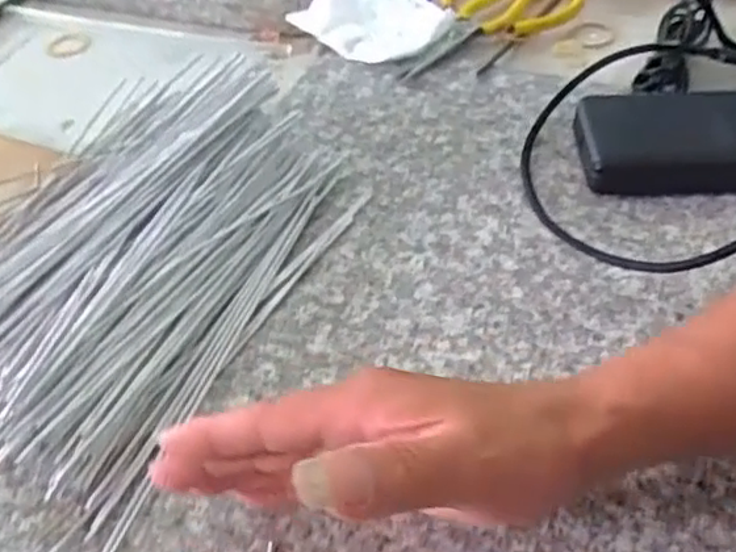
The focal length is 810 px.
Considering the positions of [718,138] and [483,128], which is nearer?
[718,138]

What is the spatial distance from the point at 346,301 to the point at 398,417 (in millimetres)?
169

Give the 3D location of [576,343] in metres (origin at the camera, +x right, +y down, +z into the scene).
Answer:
(0.107, 0.035, 0.415)

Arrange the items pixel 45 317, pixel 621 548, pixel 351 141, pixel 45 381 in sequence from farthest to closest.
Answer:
1. pixel 351 141
2. pixel 45 317
3. pixel 45 381
4. pixel 621 548

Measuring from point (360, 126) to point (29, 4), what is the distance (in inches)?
14.79

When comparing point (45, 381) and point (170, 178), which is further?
point (170, 178)

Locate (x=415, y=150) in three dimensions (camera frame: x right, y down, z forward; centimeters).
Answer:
(3.1, -8.0, 53.7)

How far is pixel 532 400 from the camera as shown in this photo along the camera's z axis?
11.34 inches

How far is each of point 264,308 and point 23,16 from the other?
17.86 inches

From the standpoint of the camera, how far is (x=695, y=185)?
1.586 ft

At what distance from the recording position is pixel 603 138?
0.490 m

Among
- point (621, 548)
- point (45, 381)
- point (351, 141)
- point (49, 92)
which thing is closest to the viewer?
point (621, 548)

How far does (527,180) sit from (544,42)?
169mm

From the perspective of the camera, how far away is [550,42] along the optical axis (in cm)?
62.9

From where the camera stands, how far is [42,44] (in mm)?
706

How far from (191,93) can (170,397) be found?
22.1cm

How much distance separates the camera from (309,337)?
0.426m

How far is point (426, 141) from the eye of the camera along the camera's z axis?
541mm

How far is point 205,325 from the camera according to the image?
420 millimetres

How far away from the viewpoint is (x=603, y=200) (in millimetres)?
490

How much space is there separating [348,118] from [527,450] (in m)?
0.347

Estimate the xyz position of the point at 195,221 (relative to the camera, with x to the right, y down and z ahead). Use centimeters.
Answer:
(-9.6, -2.9, 45.1)

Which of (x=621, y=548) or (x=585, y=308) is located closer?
(x=621, y=548)
